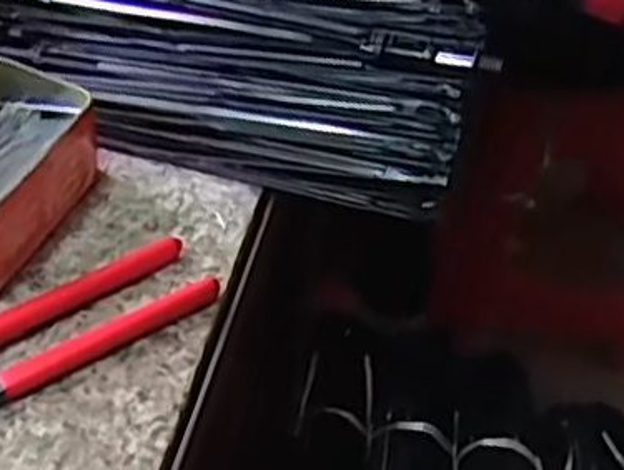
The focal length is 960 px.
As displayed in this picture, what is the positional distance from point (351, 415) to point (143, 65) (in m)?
0.620

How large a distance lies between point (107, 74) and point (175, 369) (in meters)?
0.213

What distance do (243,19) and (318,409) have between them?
612 millimetres

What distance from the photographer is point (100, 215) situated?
0.477 metres

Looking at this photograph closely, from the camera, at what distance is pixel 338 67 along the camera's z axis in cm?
53.1

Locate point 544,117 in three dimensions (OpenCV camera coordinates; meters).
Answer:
(0.280, -0.140, 1.154)

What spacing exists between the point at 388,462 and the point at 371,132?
2.039 feet

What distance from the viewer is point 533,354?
1.577 metres

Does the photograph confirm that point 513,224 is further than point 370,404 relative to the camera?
Yes

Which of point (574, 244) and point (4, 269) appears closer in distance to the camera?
point (4, 269)

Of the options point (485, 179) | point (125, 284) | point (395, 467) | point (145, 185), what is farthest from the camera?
point (485, 179)

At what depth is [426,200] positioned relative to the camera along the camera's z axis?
48.7 centimetres

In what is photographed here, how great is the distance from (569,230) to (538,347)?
0.267 m

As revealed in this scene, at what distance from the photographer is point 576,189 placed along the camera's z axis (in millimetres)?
1301

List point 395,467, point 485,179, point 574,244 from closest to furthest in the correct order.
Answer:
point 395,467 → point 485,179 → point 574,244

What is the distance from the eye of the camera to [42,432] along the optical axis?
0.389 metres

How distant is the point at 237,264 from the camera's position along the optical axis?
46.7cm

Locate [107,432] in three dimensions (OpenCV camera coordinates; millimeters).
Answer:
(-85, 82, 392)

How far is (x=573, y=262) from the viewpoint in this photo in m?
1.436

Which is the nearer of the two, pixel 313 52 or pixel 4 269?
pixel 4 269

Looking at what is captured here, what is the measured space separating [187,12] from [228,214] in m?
0.136

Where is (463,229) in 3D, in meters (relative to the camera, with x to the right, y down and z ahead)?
(0.213, -0.008, 1.346)

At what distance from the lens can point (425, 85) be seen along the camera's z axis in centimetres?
51.4
